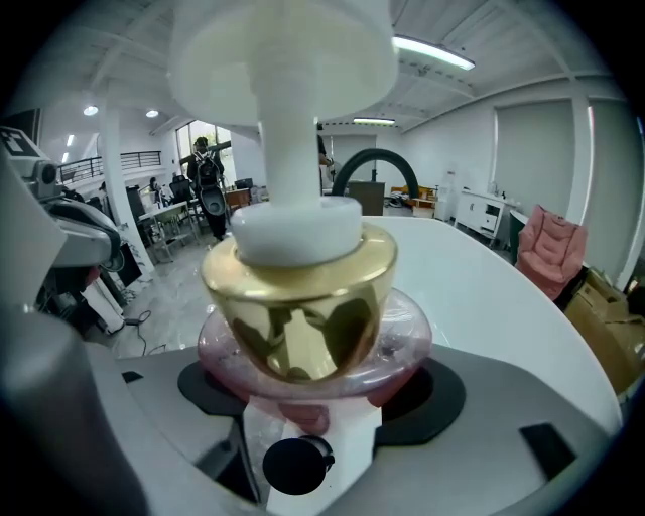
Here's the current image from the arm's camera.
From pixel (369,144), how far is pixel (422,141), in cm? Round it. Number only. 191
Find the distance between pixel (366,138) and the camera. In cm, please. Round it. Number only. 454
the depth at pixel (233,144), in cm? Round it. Number only. 459
